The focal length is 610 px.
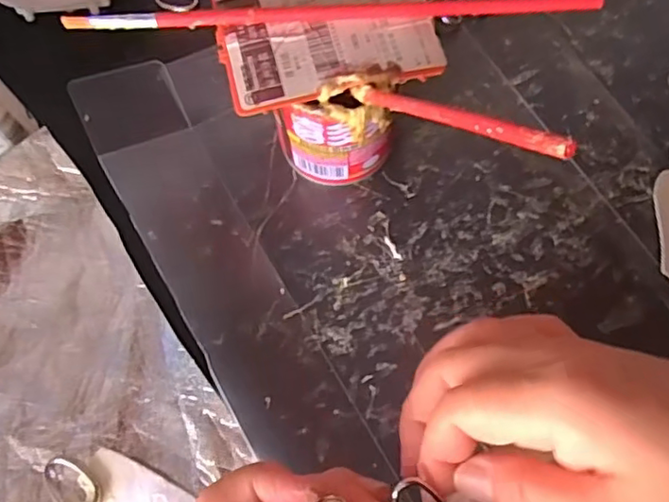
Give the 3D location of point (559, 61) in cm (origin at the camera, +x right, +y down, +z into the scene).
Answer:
(13.3, -11.1, 36.3)

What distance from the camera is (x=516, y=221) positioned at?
1.081 feet

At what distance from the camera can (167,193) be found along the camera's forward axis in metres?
0.336

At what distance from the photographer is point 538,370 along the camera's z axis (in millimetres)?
183

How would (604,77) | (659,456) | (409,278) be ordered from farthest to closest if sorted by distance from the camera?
(604,77) > (409,278) > (659,456)

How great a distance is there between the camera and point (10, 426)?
0.302 meters

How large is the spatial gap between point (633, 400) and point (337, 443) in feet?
0.515

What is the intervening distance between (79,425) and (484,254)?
225 mm

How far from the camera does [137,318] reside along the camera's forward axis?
317 millimetres

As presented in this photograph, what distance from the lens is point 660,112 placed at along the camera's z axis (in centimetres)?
35.2

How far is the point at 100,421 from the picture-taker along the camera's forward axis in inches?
11.87

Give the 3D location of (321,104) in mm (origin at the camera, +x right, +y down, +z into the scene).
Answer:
(-6, -66, 281)

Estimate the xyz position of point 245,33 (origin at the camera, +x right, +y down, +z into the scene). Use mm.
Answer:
(-42, -103, 294)

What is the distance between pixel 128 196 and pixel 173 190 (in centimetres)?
2.3

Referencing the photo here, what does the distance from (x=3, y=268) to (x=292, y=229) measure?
15.8 centimetres

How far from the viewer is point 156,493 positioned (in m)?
0.281

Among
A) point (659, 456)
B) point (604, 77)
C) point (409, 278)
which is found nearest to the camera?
point (659, 456)

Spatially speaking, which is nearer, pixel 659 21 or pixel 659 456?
pixel 659 456

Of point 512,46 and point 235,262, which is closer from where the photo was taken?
point 235,262

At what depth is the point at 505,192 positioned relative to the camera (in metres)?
0.336

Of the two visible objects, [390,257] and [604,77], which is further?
[604,77]

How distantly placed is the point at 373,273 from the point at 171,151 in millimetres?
135

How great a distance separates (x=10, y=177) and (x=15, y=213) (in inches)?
0.82
